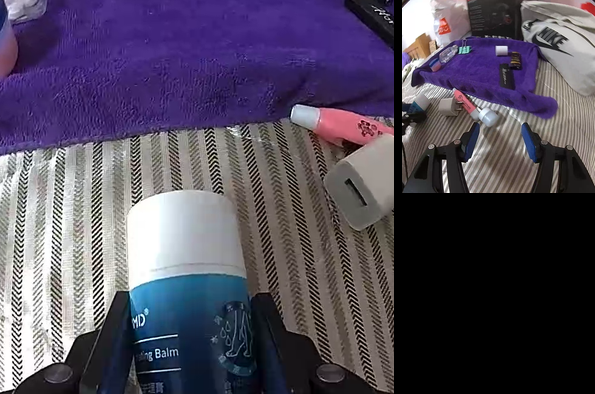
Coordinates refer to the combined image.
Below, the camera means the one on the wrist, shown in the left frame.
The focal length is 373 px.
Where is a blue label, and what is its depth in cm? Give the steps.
Position in the image: (191, 314)
Opposite edges: (135, 349), (253, 333)
Size in the image = √((253 - 135)² + (349 - 333)²) = 119 px
Physical size ≈ 3.2 cm
Distance from the camera = focal length · physical size / size in the image = 373 · 3.2 / 119 = 10.0 cm
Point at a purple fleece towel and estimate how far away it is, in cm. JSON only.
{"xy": [187, 42], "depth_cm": 17.6}
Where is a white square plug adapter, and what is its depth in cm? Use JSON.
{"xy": [371, 184], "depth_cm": 12.5}
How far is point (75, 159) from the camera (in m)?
0.150
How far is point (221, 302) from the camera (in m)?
0.095
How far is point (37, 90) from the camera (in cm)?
12.2
